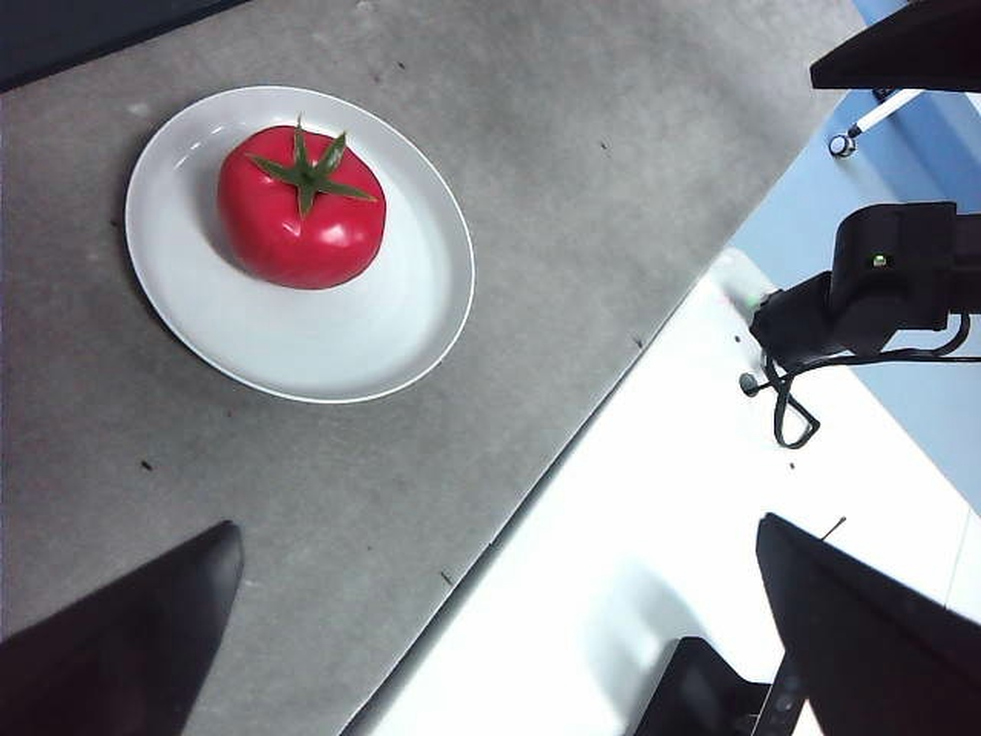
Input: Across, is the tomato located at <301, 203> bigger than 60 millimeters? Answer in JSON.
Output: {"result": true}
Input: Give the depth of the plate located at <356, 341> relative to the camera. Measure in millimetres. Answer in JSON.
Output: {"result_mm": 389}
